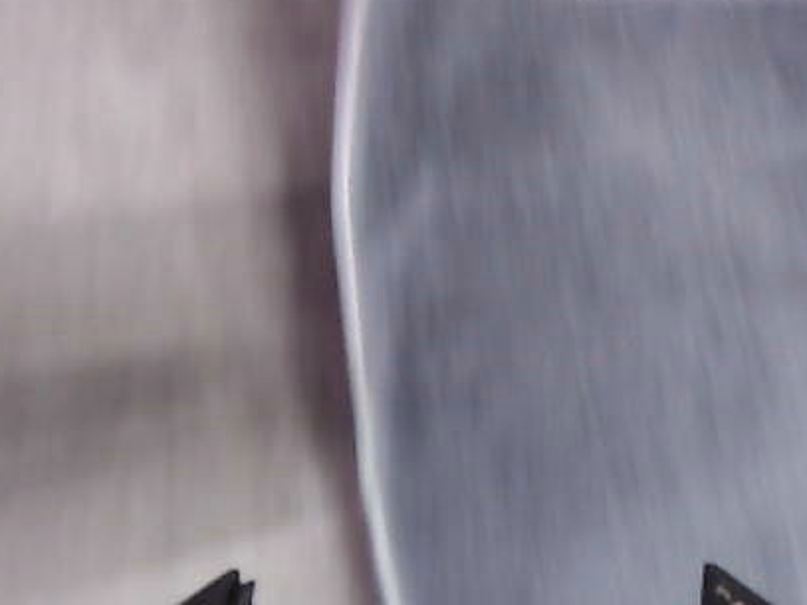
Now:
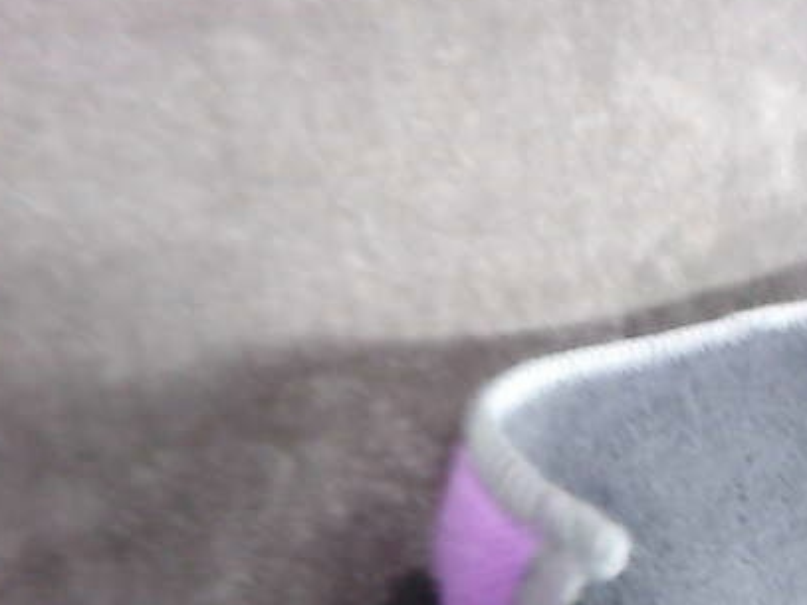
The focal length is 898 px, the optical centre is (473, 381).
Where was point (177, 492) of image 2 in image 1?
out of view
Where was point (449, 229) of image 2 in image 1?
out of view
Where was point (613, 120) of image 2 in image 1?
out of view
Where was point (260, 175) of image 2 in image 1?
out of view
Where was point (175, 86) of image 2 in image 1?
out of view
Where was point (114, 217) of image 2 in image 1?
out of view
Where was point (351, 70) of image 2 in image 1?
out of view
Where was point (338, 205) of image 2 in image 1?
out of view
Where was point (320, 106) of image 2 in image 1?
out of view
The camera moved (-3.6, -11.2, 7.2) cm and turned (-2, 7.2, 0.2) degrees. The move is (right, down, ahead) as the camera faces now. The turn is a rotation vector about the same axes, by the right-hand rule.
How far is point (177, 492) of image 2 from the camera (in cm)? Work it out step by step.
Match in image 1: out of view, so can't triangulate
Depth ≈ 12.2 cm
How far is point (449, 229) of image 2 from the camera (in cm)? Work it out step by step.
Match in image 1: out of view, so can't triangulate
Depth ≈ 15.1 cm
